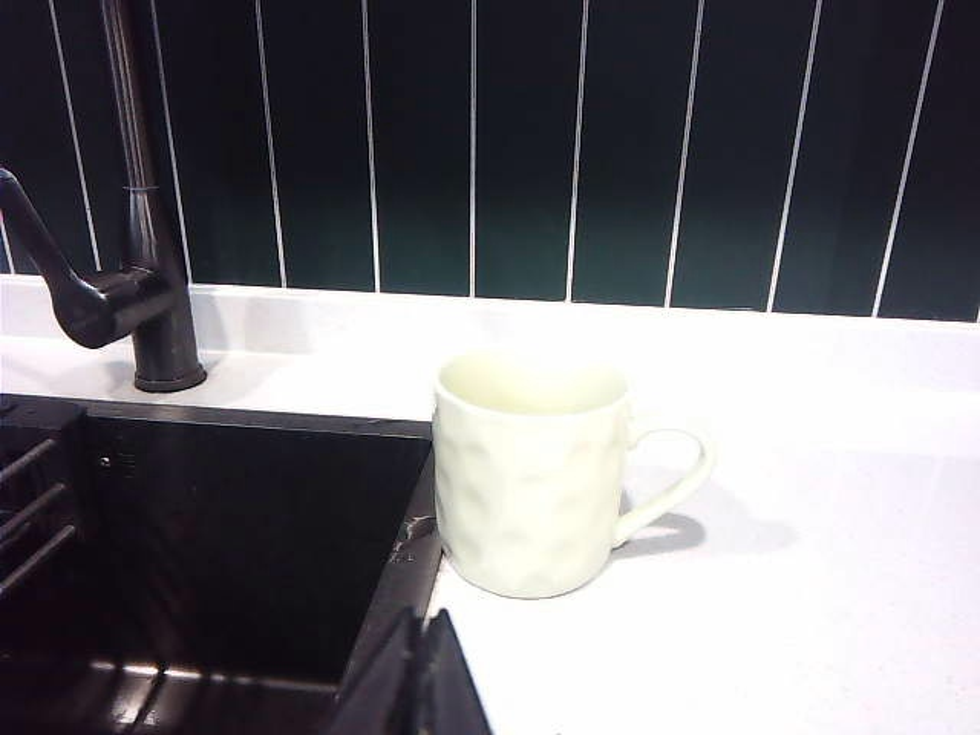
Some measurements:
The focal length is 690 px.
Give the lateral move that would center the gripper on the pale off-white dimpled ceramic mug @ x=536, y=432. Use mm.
20 mm right
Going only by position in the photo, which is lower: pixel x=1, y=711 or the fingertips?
pixel x=1, y=711
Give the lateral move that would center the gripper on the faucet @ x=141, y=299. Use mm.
235 mm left
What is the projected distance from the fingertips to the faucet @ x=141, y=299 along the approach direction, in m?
approx. 0.351 m
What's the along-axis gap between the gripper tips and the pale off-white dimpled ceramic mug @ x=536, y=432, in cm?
approx. 15.6 cm
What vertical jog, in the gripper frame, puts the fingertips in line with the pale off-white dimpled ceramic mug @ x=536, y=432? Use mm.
83 mm down
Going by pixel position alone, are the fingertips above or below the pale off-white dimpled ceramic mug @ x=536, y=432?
below
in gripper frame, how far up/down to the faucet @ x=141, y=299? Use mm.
123 mm down
